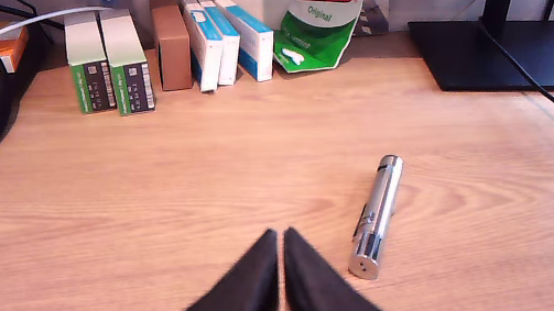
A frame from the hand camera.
Q1. Set the gripper width for the laser pointer: how wide is it? [centimeters] Leave out the unit.
A1. 1.7

Q2. How far back from the lens is the green packet? [centimeters] Leave out the unit.
A2. 58.2

Q3. Next, the distance between the green packet at (316, 29) and the laser pointer at (377, 215). [centimeters] Leave out the unit.
A3. 32.5

